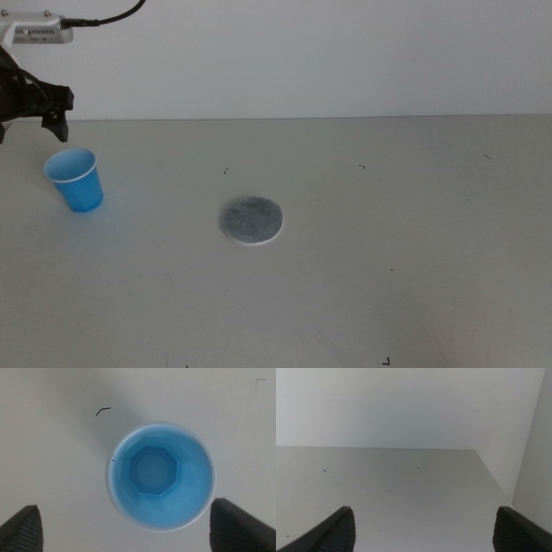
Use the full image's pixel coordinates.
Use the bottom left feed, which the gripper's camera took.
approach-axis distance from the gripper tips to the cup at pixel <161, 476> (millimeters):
125
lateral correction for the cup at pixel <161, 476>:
right
